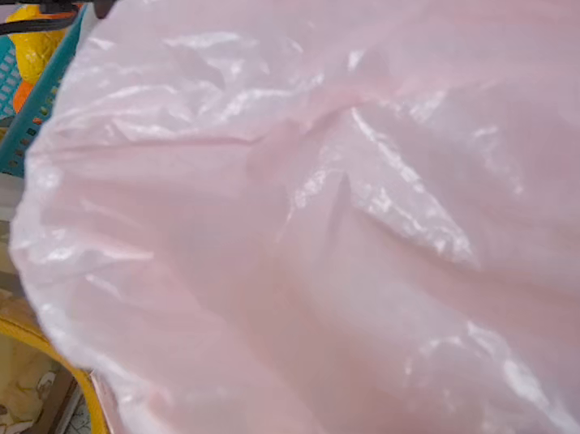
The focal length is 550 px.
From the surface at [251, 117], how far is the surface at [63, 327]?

About 2.4 inches.

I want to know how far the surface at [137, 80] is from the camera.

About 5.7 inches.

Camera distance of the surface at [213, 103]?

About 5.4 inches.

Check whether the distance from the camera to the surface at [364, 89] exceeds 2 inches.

Yes.

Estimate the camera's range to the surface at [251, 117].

About 5.3 inches.

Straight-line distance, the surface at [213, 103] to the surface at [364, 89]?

About 1.5 inches.

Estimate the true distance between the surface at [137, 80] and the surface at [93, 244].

About 1.6 inches.

